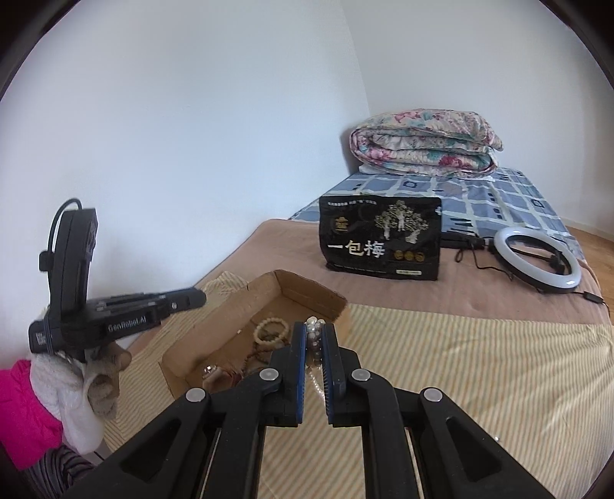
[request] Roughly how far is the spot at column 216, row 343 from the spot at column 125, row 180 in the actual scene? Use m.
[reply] 0.391
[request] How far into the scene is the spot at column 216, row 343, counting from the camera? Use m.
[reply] 0.361
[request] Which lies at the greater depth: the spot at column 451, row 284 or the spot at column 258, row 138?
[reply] spot at column 258, row 138
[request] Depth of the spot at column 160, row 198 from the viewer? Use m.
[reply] 0.452
